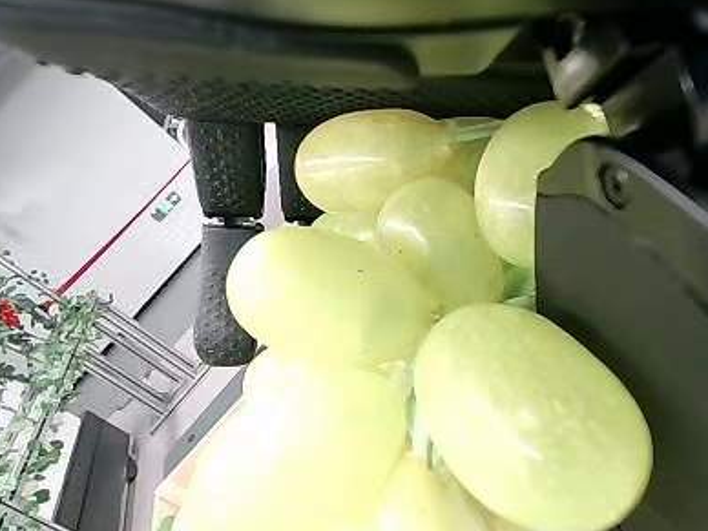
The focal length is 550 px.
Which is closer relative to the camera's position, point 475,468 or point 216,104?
point 475,468

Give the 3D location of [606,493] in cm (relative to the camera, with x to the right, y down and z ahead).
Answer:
(3.1, 2.8, 6.7)

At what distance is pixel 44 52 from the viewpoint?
0.204ft

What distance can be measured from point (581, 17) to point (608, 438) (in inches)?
1.92

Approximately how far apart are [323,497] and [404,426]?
1.5 cm

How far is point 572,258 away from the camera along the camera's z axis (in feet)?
0.245

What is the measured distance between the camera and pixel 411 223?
0.094 metres

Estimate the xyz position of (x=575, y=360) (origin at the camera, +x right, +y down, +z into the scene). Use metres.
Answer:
(0.029, 0.012, 0.072)

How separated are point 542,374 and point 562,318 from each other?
0.014 meters

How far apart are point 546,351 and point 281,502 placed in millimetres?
43

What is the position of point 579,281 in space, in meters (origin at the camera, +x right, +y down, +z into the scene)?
(0.030, 0.002, 0.075)

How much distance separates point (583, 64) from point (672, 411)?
43 millimetres

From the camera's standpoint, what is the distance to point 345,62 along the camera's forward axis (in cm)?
6.5

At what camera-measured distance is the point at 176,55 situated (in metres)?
0.063

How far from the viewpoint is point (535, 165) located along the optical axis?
0.270 ft

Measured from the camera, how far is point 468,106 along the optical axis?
9.5 centimetres

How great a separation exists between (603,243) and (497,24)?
2.9 centimetres

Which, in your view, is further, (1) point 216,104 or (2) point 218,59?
(1) point 216,104

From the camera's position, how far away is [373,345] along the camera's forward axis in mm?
82

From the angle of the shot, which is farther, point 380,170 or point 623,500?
point 380,170

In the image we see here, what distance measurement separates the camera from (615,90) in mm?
68
